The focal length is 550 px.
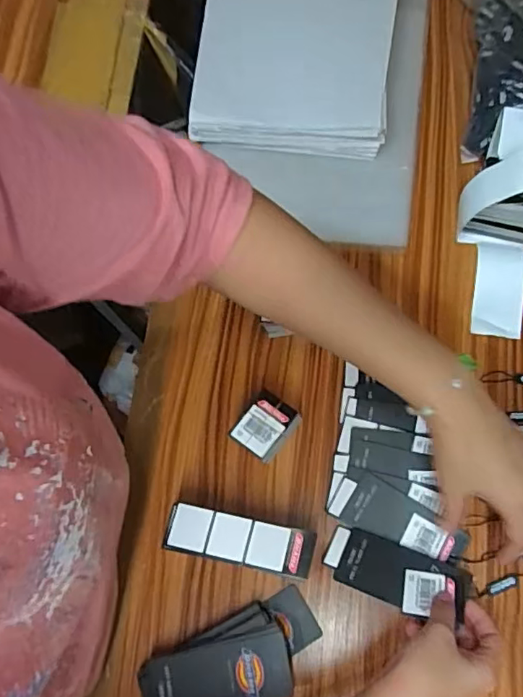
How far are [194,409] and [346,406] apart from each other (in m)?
0.145

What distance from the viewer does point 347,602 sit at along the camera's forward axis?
0.445 metres

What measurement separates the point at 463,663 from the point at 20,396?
12.90 inches

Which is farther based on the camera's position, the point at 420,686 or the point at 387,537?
the point at 387,537

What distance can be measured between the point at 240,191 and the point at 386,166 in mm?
327

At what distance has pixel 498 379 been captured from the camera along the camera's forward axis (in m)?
0.502

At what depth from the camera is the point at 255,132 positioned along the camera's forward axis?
0.620 metres

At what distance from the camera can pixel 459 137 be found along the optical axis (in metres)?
0.595

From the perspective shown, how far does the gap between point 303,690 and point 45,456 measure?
0.318m

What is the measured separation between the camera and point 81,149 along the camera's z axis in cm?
26.8

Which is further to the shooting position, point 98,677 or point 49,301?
point 98,677

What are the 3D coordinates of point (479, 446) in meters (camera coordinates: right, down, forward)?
(0.151, 0.070, 0.352)

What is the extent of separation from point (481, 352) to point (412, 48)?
0.396 meters

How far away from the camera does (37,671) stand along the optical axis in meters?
0.265

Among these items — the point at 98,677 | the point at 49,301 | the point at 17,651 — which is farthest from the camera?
the point at 98,677

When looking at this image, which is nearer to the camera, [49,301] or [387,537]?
[49,301]

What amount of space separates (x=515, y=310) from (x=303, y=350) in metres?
0.216

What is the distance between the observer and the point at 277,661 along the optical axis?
40.9 centimetres

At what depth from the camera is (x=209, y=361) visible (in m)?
0.544

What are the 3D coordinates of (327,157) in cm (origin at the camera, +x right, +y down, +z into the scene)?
(8.1, -20.5, 62.2)

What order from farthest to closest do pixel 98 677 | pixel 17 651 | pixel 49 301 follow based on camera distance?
1. pixel 98 677
2. pixel 49 301
3. pixel 17 651

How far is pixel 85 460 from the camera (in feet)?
0.955

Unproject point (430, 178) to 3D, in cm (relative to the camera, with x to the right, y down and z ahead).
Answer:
(19.3, -18.2, 60.5)
